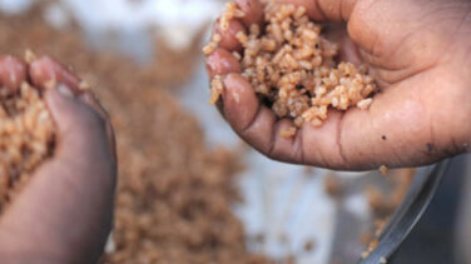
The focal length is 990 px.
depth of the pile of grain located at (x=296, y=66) ~431 millimeters
